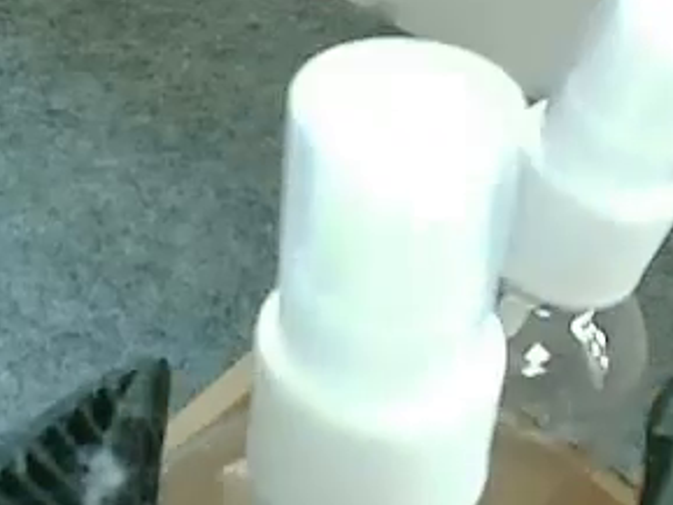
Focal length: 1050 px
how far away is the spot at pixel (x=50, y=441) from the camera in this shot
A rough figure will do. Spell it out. Eleven centimetres.
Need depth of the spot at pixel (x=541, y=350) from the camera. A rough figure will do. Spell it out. Fourteen centimetres.
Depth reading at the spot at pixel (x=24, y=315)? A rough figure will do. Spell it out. Twenty-four centimetres.
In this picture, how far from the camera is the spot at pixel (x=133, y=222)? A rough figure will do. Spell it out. Twenty-seven centimetres.
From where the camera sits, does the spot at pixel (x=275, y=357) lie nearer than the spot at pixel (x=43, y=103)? Yes.
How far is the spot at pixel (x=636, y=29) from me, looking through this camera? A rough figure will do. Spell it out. Eleven centimetres.
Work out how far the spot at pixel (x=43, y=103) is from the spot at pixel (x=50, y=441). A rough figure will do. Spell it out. Twenty centimetres.
